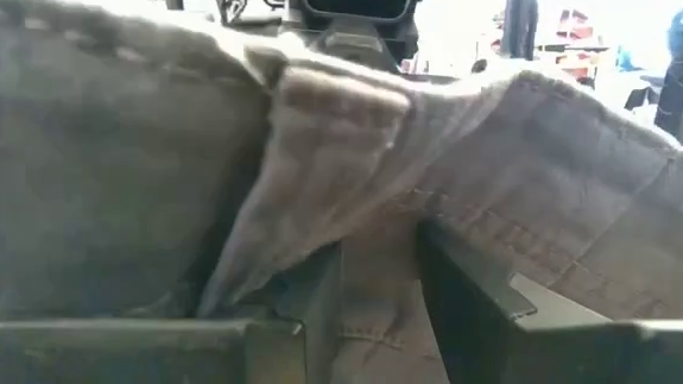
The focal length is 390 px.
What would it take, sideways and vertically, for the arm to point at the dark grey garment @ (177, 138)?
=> 3.9 cm left; 3.9 cm up
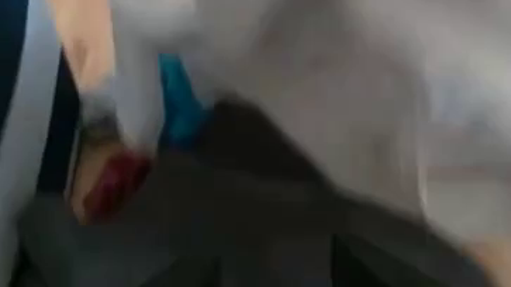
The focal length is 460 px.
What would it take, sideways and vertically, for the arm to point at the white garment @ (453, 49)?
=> 5.6 cm right; 4.4 cm up
